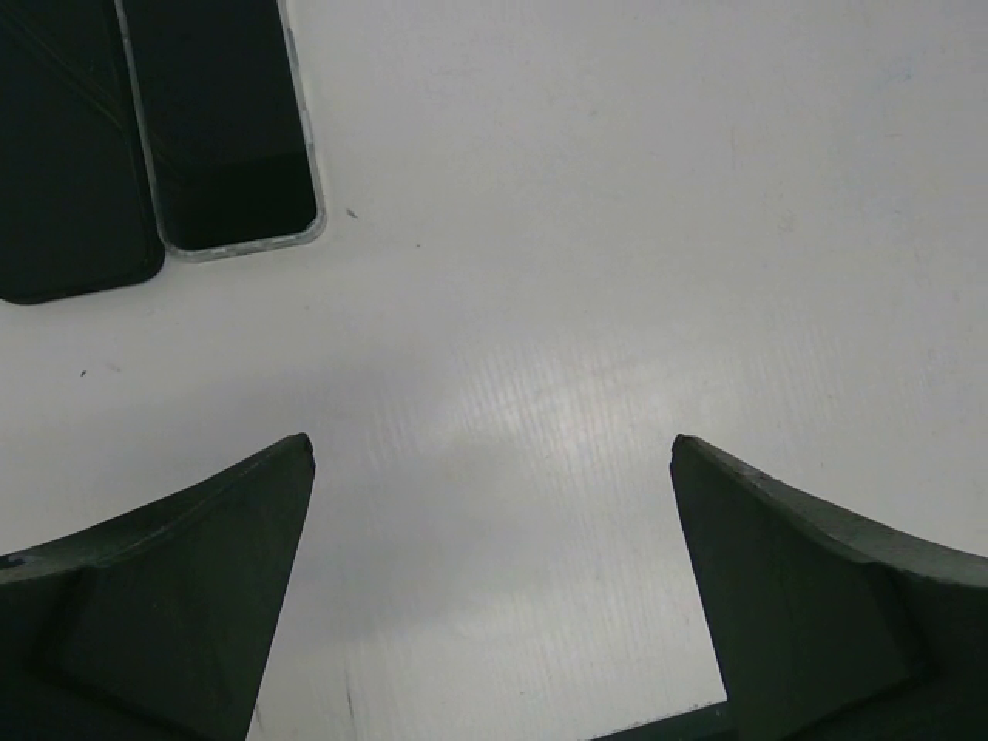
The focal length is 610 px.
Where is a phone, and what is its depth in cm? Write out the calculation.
Location: (227, 142)
Edges: (142, 133), (302, 104)
Size in the image = √((302 − 142)² + (133 − 104)²) = 163 px
Actual size ≈ 7.4 cm
Distance = focal length × actual size / size in the image = 610 × 7.4 / 163 = 27.7 cm
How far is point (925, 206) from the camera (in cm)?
33.0
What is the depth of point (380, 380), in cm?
28.8
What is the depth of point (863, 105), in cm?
33.0
